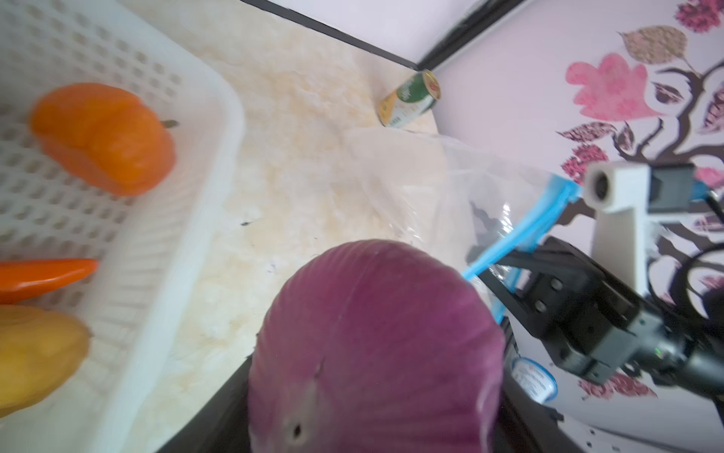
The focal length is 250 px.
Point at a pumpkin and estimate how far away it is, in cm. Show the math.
Pixel: (106, 137)
Opposite edges: (72, 174), (137, 96)
Apparent span = sqrt((137 - 72)^2 + (174 - 96)^2) = 102 px
Real span: about 7.2 cm
Distance from the camera = focal length * real span / apparent span = 250 * 7.2 / 102 = 17.6 cm
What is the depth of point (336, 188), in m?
0.401
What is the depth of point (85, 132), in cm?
16.2
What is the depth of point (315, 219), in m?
0.360
